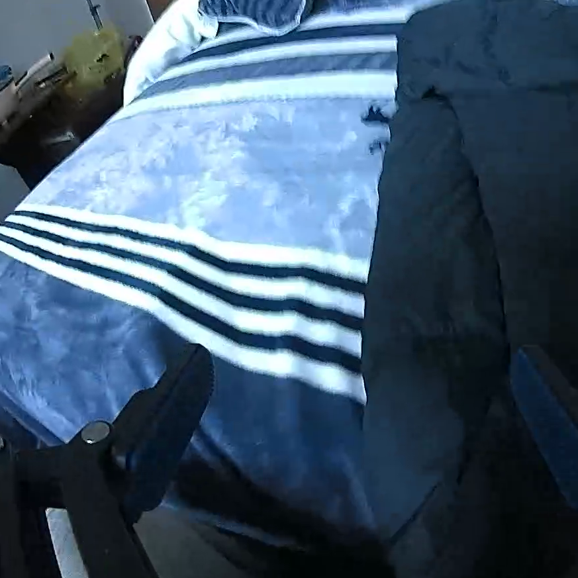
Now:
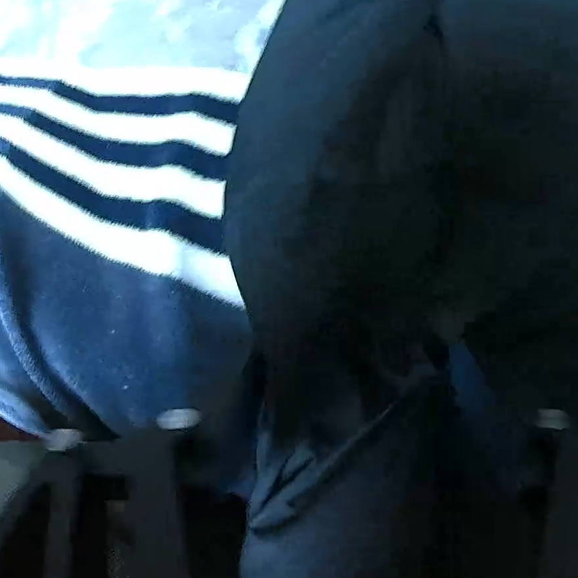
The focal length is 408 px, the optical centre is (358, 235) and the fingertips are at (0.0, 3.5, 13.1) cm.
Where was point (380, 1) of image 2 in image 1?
[441, 205]
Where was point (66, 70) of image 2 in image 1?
[196, 238]
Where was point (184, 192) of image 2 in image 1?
[302, 329]
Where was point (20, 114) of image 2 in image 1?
[162, 266]
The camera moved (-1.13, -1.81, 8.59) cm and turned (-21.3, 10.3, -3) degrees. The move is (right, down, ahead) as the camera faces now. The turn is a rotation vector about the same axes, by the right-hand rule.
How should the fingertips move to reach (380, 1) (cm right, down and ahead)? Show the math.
Match in image 1: (441, 205)
Lens distortion: too large to triangulate
Estimated depth ≈ 15.5 cm
Right of the camera ≈ 1.0 cm
Down from the camera ≈ -10.1 cm
Offset = (right, down, depth) - fingertips = (1.0, -10.1, 15.5) - (0.0, 3.5, 13.1) = (1.0, -13.6, 2.4) cm
Between the fingers? no
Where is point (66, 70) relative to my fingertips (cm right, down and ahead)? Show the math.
Match in image 1: (196, 238)
Lens distortion: too large to triangulate
Estimated depth ≈ 17.4 cm
Right of the camera ≈ -16.7 cm
Down from the camera ≈ -9.4 cm
Offset = (right, down, depth) - fingertips = (-16.7, -9.4, 17.4) - (0.0, 3.5, 13.1) = (-16.7, -12.9, 4.3) cm
Between the fingers? no
